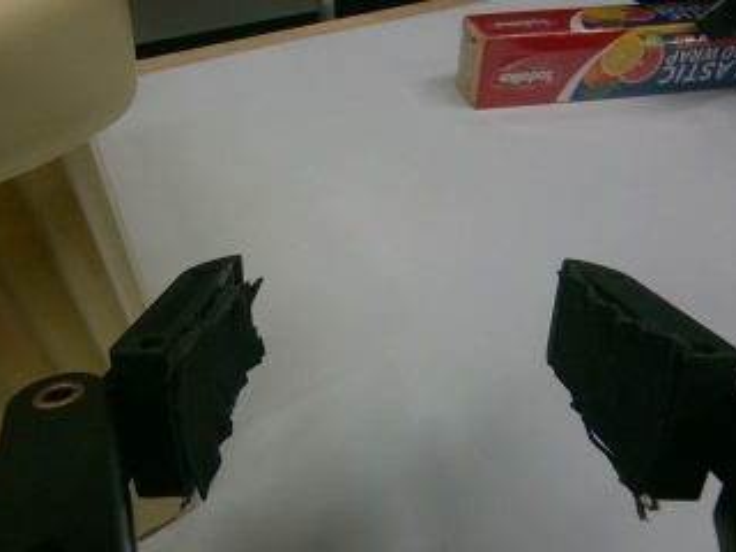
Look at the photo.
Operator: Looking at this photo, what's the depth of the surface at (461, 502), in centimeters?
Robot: Its depth is about 17.0 centimeters.
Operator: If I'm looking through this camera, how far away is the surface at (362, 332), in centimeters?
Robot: It's roughly 22.4 centimeters from the lens.
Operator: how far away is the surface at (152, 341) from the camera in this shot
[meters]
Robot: That's 0.073 meters.
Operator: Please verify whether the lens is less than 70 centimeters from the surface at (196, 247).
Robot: Yes.
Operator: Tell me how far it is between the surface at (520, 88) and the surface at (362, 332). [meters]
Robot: I get 0.254 meters.
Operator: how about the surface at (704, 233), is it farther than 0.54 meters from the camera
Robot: No.
